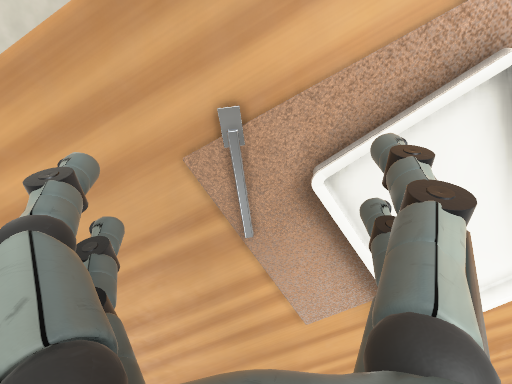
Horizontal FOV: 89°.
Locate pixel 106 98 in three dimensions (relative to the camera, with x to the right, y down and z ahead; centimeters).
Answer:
(-18.1, -11.3, 31.4)

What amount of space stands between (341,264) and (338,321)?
0.18 m

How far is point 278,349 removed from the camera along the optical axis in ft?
2.03

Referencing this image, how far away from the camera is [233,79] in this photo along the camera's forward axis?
313 millimetres

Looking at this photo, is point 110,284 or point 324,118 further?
point 324,118

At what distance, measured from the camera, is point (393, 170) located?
99 mm

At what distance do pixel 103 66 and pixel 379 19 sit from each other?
12.47 inches

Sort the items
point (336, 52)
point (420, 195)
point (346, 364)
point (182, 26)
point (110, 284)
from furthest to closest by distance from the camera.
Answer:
point (346, 364)
point (336, 52)
point (182, 26)
point (110, 284)
point (420, 195)

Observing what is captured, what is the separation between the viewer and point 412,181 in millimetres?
83

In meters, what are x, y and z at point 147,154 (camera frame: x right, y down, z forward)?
(-0.147, -0.051, 0.353)

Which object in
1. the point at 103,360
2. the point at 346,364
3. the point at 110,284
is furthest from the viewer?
the point at 346,364

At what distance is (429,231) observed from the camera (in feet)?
0.20

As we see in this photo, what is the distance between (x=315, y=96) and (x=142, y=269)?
15.69 inches

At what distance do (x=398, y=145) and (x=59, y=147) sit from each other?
394 millimetres

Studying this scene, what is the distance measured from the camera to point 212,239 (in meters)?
0.44

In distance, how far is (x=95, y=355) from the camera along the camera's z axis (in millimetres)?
42

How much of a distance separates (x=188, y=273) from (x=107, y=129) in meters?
0.28

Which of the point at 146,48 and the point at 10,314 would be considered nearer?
the point at 10,314

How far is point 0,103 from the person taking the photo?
0.31 m

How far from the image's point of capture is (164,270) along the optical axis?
18.27 inches

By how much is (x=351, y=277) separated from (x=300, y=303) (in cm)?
11.5

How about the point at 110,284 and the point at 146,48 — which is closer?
the point at 110,284

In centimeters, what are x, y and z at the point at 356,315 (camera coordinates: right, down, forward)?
(22.0, 27.1, 57.1)
